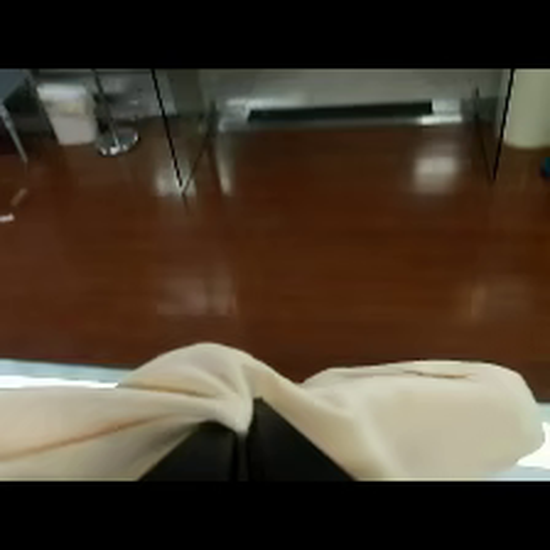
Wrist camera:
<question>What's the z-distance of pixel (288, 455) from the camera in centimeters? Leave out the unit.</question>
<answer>14.6</answer>
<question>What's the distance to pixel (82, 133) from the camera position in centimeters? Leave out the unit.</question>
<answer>130.5</answer>
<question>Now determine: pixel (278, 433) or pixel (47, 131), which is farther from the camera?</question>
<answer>pixel (47, 131)</answer>
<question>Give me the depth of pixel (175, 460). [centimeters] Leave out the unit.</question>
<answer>14.2</answer>
